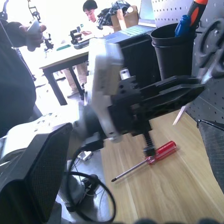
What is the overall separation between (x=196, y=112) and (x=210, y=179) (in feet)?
0.655

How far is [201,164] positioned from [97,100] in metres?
0.324

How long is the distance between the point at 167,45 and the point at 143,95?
0.535ft

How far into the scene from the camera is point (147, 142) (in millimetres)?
214

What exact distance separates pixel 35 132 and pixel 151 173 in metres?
0.285

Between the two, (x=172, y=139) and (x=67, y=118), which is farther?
(x=172, y=139)

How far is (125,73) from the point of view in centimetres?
21.3

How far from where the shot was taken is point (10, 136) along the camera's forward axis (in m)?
0.236

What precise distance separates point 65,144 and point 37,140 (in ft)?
0.065

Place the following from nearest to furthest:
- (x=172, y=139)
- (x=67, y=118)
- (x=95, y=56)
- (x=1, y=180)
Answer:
(x=1, y=180) < (x=95, y=56) < (x=67, y=118) < (x=172, y=139)

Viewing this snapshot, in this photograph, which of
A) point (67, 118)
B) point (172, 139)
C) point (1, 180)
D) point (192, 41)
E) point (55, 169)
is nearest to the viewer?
point (1, 180)

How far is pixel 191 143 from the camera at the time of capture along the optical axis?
0.451 meters

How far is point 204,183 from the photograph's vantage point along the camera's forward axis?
13.81 inches

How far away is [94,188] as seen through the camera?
134.5 centimetres

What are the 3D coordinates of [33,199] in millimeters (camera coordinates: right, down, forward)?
(-28, 31, 65)

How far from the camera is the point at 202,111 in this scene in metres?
0.461

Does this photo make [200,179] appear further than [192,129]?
No

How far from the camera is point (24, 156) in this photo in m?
0.071

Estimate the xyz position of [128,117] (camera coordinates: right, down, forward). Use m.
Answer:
(0.017, 0.006, 0.191)

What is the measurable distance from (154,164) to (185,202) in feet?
0.369

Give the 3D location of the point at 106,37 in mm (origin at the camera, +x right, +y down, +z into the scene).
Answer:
(-28, -396, 984)

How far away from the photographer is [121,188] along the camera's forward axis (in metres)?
0.405
